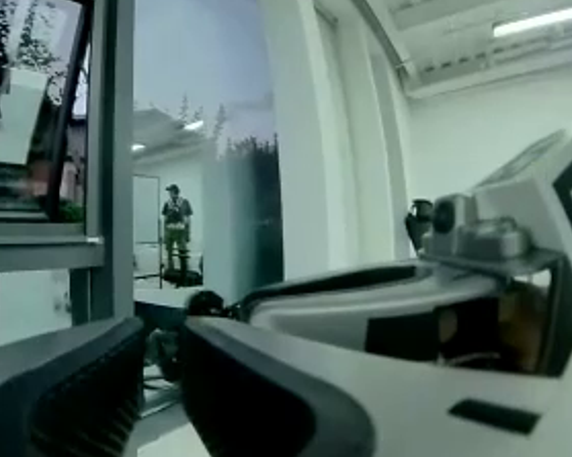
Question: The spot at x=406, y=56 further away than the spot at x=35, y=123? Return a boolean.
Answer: true

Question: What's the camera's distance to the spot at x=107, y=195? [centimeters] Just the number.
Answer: 67.7

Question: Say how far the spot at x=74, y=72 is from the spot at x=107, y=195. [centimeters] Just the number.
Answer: 35.3

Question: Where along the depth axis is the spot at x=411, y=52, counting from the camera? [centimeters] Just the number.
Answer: 315.7

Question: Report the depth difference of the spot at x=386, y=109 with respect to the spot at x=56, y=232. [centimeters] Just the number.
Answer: 221.5

